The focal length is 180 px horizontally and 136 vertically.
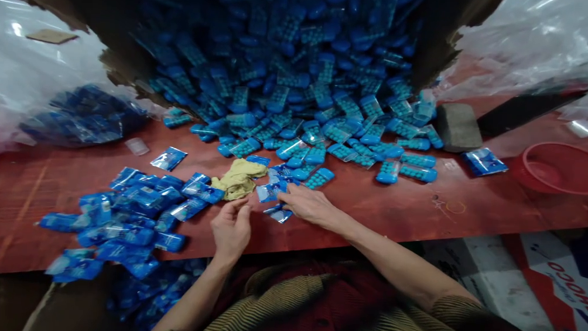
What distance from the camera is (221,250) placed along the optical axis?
251 millimetres

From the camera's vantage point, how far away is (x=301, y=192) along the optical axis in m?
0.327

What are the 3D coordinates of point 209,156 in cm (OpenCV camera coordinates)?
(-20.4, -2.6, 44.4)

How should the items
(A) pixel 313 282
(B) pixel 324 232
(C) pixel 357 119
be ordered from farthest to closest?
(C) pixel 357 119 > (B) pixel 324 232 > (A) pixel 313 282

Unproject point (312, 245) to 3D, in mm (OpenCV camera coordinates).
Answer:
(35, 197, 320)

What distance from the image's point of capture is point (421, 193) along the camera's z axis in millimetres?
378

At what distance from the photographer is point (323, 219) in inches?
10.91

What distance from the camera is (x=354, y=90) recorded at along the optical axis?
1.593 feet

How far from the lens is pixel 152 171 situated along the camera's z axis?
1.378 feet

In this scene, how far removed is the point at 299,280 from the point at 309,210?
0.148 metres

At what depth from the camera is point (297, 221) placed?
1.137 ft

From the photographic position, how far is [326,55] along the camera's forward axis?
17.22 inches

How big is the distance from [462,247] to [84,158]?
131.1 cm

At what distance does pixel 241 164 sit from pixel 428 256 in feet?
3.703

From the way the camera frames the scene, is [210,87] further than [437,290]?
Yes

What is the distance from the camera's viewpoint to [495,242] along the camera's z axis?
0.711 meters

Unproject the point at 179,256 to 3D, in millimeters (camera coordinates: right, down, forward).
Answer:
(-215, 224, 312)

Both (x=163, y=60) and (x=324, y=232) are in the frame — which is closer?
(x=324, y=232)

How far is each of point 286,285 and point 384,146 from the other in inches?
15.44

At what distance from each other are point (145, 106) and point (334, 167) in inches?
20.50

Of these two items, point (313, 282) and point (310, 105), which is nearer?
point (313, 282)

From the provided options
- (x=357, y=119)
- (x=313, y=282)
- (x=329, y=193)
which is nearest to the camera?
(x=313, y=282)

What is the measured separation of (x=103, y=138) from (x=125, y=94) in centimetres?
15.5
